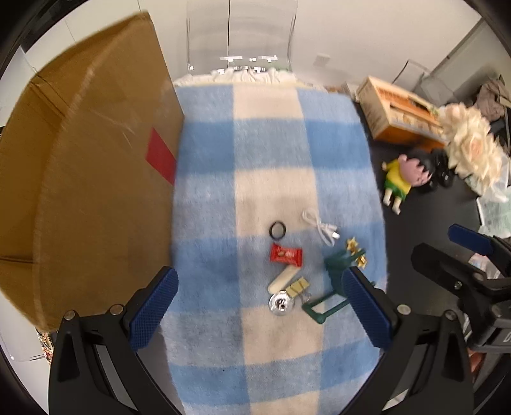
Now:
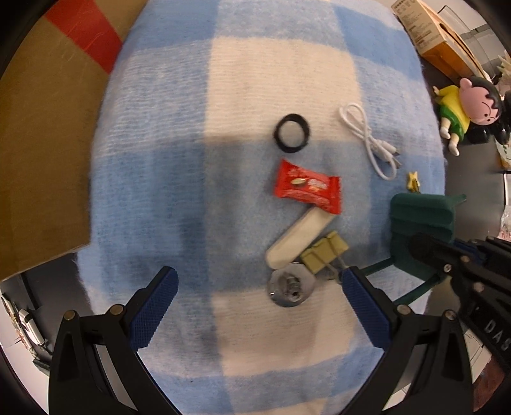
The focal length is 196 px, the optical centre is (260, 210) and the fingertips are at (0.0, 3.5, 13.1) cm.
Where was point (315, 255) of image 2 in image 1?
[292, 288]
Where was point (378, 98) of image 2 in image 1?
[329, 196]
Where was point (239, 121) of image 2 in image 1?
[252, 225]
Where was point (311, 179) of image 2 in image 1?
[286, 251]
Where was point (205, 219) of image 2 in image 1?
[238, 272]
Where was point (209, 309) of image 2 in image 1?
[239, 317]
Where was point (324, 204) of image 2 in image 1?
[294, 263]
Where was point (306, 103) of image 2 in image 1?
[285, 211]
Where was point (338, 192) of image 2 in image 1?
[301, 257]
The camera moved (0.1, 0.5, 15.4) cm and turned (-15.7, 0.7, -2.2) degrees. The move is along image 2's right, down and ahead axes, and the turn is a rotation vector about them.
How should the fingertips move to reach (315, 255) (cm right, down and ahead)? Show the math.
Match in image 1: (292, 288)
Lens distortion: small
Corrected for the turn = (292, 288) rotated by (15.7, -0.7, 2.2) degrees = (286, 232)
Parallax in x = 286 − 315 = -29 px
Pixels from centre = 286 − 260 = 26 px
Depth = (focal length × move right − pixels from centre × move ahead) / parallax = (196 × 0.1 − 26 × 15.4) / (-29) = (19.6 − 400.4) / (-29) = -380.8 / (-29) = 13.1 cm
Right of the camera ≈ 3.9 cm
Down from the camera ≈ 3.1 cm
From the fingertips = (right, down, depth) − fingertips = (3.9, 3.1, 13.1) − (0.0, 3.5, 13.1) = (3.9, -0.4, 0.0) cm
Is that point where the fingertips would close? maybe
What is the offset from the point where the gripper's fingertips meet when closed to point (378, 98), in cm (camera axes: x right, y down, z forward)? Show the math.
Match in image 1: (329, 196)
Lens distortion: too large to triangulate
Depth by eye ≈ 13.7 cm
Right of the camera ≈ 11.2 cm
Down from the camera ≈ -10.6 cm
From the fingertips = (right, down, depth) − fingertips = (11.2, -10.6, 13.7) − (0.0, 3.5, 13.1) = (11.2, -14.1, 0.6) cm
Is that point where the fingertips would close? no
